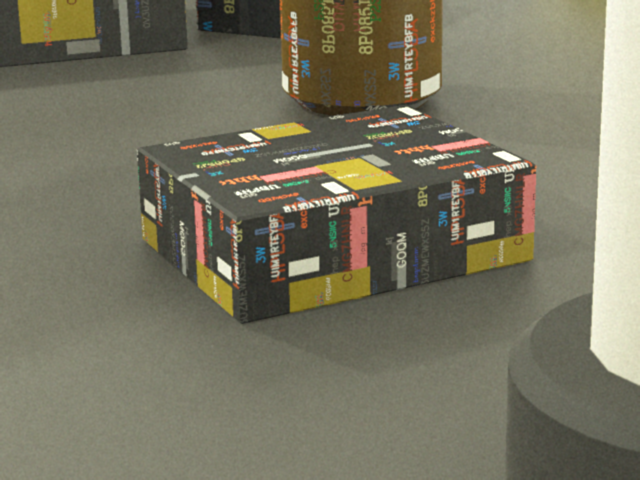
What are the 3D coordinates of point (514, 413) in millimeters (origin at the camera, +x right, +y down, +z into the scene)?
(37, 33, 284)

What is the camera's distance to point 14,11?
0.65m

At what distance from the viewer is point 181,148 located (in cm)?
43.4

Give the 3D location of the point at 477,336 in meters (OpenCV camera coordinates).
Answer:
(0.040, 0.024, 0.377)

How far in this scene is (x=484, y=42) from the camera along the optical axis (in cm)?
68.0

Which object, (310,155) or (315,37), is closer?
(310,155)

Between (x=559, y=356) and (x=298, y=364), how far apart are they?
0.10m

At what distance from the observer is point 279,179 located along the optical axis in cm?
40.5

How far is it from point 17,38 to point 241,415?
1.170ft

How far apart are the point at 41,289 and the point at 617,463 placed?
20.2cm

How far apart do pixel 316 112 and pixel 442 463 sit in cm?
27.7

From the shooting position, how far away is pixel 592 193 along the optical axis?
1.572 ft

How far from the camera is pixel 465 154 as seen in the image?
422 millimetres

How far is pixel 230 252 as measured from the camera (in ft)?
1.26

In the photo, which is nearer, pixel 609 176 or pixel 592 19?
pixel 609 176

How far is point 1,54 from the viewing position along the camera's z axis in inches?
25.67

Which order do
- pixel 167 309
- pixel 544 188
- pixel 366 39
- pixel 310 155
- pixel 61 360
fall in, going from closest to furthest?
pixel 61 360, pixel 167 309, pixel 310 155, pixel 544 188, pixel 366 39
